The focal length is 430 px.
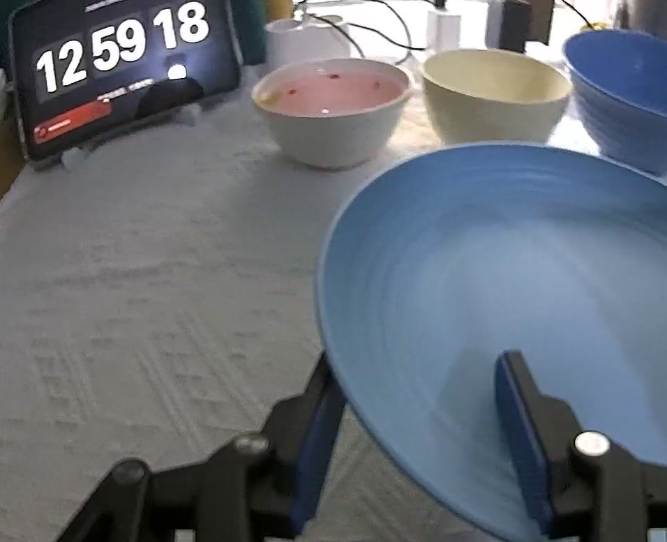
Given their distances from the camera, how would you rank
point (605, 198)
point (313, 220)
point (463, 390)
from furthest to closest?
point (313, 220) > point (605, 198) > point (463, 390)

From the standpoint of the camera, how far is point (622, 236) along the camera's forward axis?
0.164m

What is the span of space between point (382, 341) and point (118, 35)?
0.420 m

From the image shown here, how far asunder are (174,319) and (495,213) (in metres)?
0.176

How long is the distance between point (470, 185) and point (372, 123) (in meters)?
0.115

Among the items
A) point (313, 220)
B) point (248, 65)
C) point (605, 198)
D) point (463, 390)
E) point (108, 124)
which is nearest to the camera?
point (463, 390)

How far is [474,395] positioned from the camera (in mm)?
122

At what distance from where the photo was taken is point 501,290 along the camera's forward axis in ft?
0.499

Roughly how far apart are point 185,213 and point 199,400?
14.7 cm

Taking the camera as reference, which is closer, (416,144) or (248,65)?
(416,144)

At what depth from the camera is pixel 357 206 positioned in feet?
0.488

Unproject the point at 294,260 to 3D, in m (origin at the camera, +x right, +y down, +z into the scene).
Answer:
(-0.023, -0.006, 0.253)

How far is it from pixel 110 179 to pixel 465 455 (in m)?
0.354

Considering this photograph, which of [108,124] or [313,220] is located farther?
[108,124]

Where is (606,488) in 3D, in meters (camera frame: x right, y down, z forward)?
(0.046, 0.040, 0.058)

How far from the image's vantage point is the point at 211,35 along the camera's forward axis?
1.265 ft

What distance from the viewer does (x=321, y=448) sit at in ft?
0.300

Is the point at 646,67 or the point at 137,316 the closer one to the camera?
the point at 137,316

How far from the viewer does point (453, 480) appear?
9.8 centimetres

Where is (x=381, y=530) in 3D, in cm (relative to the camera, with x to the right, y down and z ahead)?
(1.4, 10.2, 14.5)

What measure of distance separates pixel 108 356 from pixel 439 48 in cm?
40.5

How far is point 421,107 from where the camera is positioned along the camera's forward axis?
1.246 ft

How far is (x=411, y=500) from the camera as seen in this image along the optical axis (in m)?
0.152
